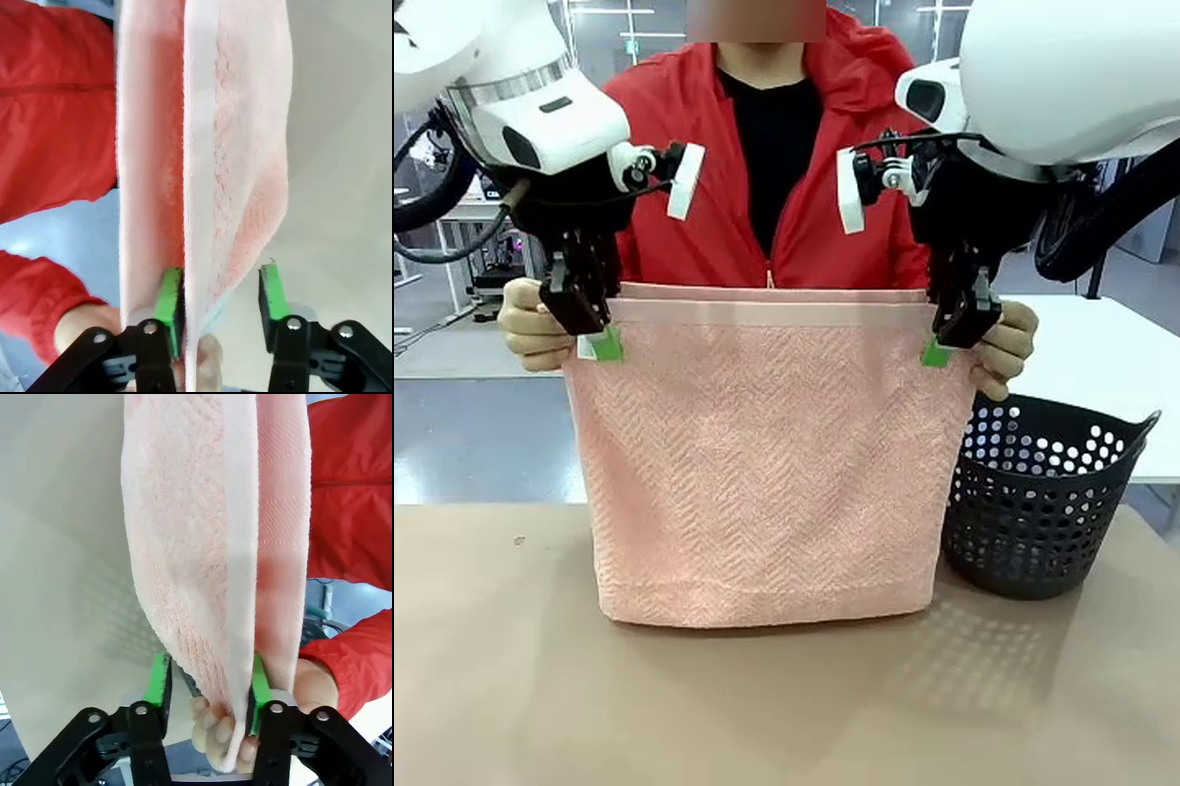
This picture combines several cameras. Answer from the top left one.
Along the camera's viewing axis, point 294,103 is 0.476 metres out.
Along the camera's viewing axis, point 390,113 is 0.421 metres out.
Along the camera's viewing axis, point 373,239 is 0.475 metres out.
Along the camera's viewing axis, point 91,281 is 1.974 metres out.
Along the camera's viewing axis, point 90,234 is 1.873 metres out.
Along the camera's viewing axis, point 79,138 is 0.538 metres out.
